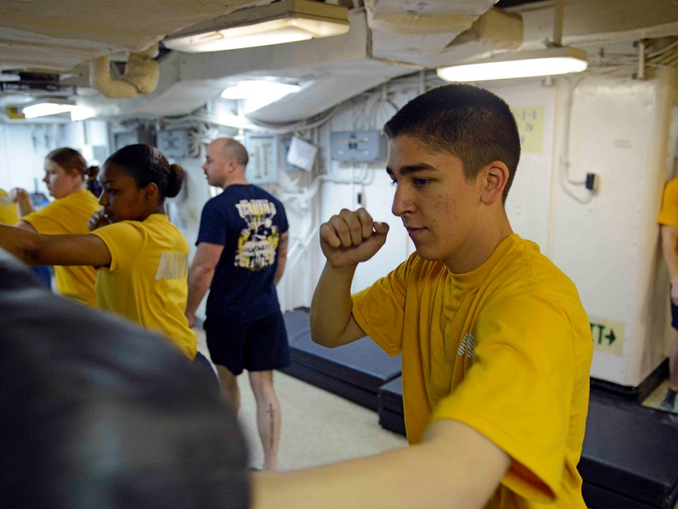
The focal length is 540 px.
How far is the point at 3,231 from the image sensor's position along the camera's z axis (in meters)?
1.42

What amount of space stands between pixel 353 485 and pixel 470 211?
0.78 meters

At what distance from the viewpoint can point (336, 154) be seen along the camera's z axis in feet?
17.0

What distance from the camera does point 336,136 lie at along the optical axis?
5.14m

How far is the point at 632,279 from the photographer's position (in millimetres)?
3773

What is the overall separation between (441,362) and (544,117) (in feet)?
10.5

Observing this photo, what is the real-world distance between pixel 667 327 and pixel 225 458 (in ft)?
16.0

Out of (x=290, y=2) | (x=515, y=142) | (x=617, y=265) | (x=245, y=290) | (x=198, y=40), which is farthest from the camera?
(x=617, y=265)

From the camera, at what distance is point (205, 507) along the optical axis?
34cm

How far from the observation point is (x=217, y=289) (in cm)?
318

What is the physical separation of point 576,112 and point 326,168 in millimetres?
2480

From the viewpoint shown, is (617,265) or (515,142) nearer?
(515,142)

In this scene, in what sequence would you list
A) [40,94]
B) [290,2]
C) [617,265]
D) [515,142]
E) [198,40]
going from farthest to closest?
1. [40,94]
2. [617,265]
3. [198,40]
4. [290,2]
5. [515,142]

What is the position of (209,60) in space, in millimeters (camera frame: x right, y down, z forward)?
(-1023, -1529, 4280)

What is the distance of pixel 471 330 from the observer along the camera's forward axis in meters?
1.16

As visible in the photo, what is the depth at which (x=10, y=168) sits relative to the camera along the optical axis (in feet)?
25.8

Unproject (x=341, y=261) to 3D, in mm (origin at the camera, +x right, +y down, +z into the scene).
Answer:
(8, 20, 1433)

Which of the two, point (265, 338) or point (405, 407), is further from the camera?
point (265, 338)

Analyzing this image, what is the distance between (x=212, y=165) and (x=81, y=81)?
6.34ft

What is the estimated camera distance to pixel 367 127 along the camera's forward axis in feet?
16.5

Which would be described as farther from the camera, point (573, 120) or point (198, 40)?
point (573, 120)

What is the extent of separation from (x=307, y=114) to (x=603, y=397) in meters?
3.51

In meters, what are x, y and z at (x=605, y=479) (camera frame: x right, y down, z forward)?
(1.35, 1.14, 2.74)
